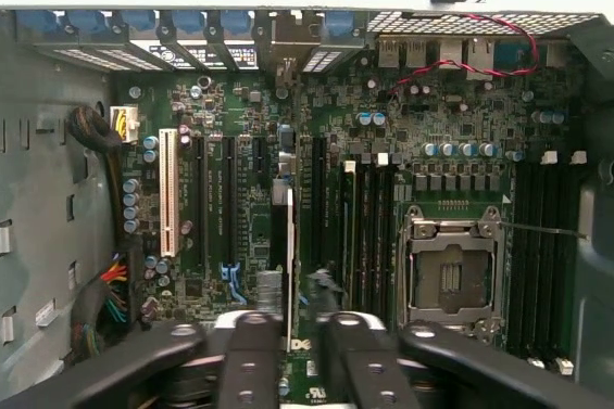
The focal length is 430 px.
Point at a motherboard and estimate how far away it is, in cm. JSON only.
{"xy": [381, 186], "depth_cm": 29.6}
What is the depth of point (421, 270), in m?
0.30
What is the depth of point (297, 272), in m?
0.28
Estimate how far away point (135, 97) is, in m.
0.29
